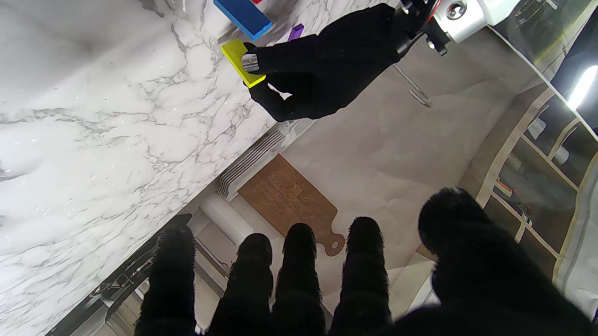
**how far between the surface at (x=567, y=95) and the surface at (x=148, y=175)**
Around 150.5 cm

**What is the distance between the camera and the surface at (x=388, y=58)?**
Around 21.8 cm

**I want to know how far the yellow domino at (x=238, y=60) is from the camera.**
Around 23.9 cm

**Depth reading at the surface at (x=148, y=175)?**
Around 33.0 cm

